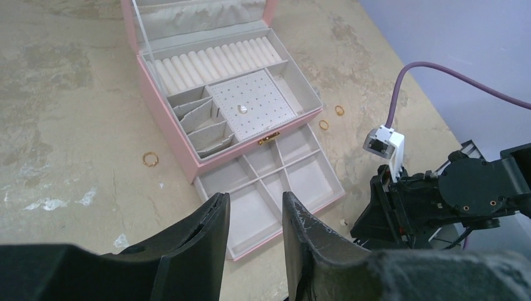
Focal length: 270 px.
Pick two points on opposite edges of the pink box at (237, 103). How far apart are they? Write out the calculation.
Actual span ≈ 23.8 cm
Edges: (164, 135), (303, 75)
Apparent span = √((303 - 164)² + (135 - 75)²) = 151 px
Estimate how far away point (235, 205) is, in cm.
39.7
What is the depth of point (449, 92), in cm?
69.3
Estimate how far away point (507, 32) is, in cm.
56.6
